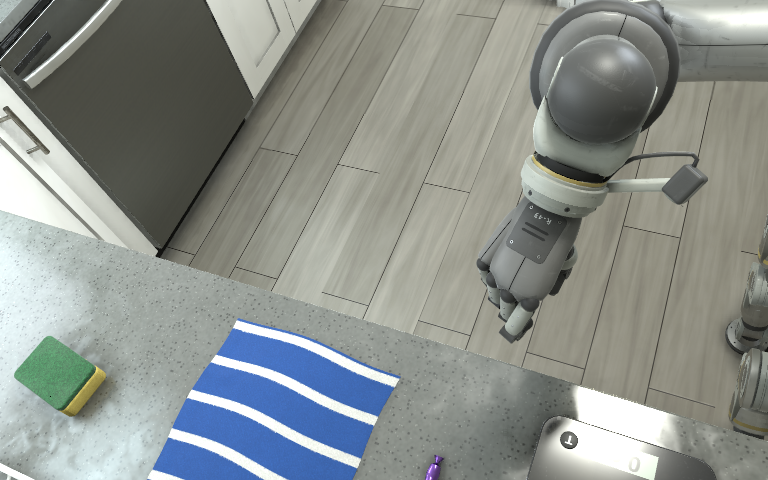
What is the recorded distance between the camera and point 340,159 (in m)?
2.175

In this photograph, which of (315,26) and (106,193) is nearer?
(106,193)

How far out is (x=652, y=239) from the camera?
181.8 centimetres

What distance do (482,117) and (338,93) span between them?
526 millimetres

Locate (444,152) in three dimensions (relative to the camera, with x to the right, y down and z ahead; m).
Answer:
(0.192, -0.278, 2.111)

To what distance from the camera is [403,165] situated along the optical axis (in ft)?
6.934

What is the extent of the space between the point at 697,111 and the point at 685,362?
32.33 inches

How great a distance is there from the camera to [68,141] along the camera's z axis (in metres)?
1.561

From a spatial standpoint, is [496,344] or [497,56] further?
[497,56]

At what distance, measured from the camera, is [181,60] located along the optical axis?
185.0cm

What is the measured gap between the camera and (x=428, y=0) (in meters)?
2.515

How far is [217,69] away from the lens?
2.004 metres

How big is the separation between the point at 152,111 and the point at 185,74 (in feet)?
0.530

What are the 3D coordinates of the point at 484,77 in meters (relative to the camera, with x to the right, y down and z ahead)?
(0.340, -0.550, 2.252)

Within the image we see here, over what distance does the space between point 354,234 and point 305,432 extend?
4.177ft

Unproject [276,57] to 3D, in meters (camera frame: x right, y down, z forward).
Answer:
(-0.369, -0.626, 2.281)

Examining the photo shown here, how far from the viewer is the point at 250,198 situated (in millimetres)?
2156

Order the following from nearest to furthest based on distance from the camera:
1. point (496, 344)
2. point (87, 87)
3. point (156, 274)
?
point (156, 274) < point (87, 87) < point (496, 344)

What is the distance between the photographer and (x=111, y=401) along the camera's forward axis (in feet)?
2.698

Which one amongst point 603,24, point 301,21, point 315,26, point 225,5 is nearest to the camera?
point 603,24

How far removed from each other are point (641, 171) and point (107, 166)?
147.6cm

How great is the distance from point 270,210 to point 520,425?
151.6 cm
